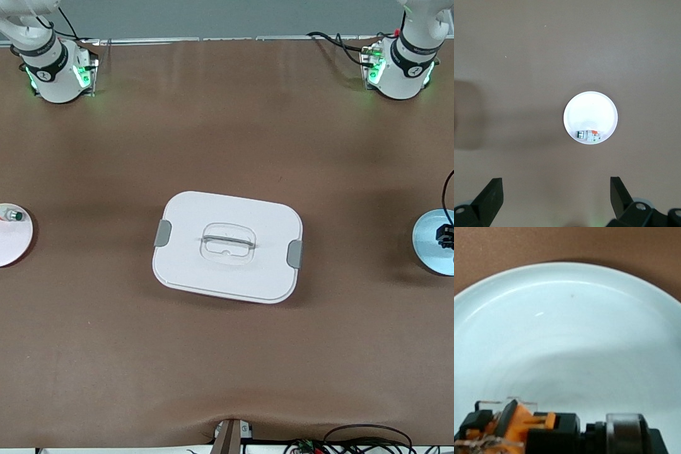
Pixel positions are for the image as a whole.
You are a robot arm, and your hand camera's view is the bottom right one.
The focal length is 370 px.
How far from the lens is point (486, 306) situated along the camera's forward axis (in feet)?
0.650

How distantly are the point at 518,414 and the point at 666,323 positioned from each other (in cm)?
9.3

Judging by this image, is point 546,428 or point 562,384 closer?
point 546,428

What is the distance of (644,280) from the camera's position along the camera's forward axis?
0.635ft

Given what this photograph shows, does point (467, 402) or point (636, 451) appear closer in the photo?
point (636, 451)

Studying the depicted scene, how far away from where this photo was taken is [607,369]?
0.677 feet

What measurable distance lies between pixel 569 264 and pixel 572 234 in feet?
0.075

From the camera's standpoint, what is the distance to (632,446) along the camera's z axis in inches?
4.95

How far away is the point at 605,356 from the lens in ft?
0.670

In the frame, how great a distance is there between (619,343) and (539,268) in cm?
5.9

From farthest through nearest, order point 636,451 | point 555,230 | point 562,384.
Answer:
1. point 562,384
2. point 555,230
3. point 636,451

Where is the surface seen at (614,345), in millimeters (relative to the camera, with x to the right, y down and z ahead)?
(25, 2, 201)

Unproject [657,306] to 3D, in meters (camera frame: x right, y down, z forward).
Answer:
(0.046, -0.017, 0.185)

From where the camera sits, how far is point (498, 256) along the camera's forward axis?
19.6 centimetres

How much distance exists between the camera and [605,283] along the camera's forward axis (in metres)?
0.186

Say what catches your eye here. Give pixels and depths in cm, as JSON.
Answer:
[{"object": "light blue plate", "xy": [569, 340], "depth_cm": 20.3}]

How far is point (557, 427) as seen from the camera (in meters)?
0.131

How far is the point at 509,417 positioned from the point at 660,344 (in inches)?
3.83
